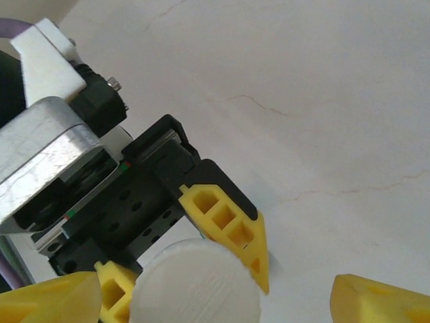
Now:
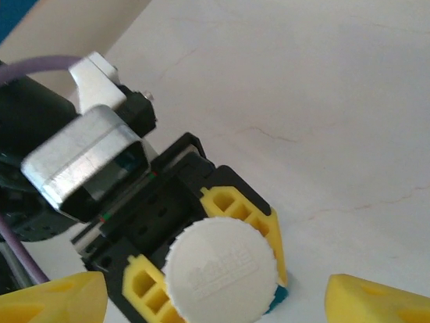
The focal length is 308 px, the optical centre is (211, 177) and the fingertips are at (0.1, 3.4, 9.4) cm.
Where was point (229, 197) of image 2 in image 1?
[212, 196]
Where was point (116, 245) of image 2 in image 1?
[82, 248]
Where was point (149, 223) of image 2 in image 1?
[121, 218]
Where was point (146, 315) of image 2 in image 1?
out of view
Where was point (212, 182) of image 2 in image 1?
[193, 179]
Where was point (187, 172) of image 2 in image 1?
[165, 166]
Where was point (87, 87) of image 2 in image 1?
[35, 66]
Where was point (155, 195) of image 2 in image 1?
[127, 191]
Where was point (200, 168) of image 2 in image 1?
[180, 161]
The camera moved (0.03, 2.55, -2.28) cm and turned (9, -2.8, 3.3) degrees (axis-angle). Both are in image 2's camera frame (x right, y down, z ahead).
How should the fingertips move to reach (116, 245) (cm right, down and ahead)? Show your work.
In image 1: (82, 248)
Lens distortion: small
With the camera's turn undone = (82, 248) rotated by (-9, 2.8, -3.3) degrees = (99, 307)
Parallax in y = 307 - 245 = 62 px
Pixels from centre = 307 - 177 = 130 px
Depth = (focal length × move down - pixels from centre × move ahead) / parallax = (308 × 2.55 - 130 × (-2.28)) / 62 = (785.4 - (-296.4)) / 62 = 1081.8 / 62 = 17.4 cm
Right of the camera = (x - centre x) × depth / focal length = (116 - 211) × 17.4 / 308 = -5.4 cm
Down from the camera = (y - centre y) × depth / focal length = (245 - 177) × 17.4 / 308 = 3.8 cm
Offset = (right, down, depth) - fingertips = (-5.4, 3.8, 17.4) - (0.1, 3.4, 9.4) = (-5.5, 0.4, 8.0) cm
Between the fingers? no
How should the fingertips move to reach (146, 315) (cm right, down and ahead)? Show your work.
In image 1: out of view, so can't triangulate
Depth ≈ 14.6 cm
Right of the camera = (x - centre x) × depth / focal length = (146 - 211) × 14.6 / 308 = -3.1 cm
Down from the camera = (y - centre y) × depth / focal length = (315 - 177) × 14.6 / 308 = 6.5 cm
Offset = (right, down, depth) - fingertips = (-3.1, 6.5, 14.6) - (0.1, 3.4, 9.4) = (-3.2, 3.1, 5.2) cm
Between the fingers? no
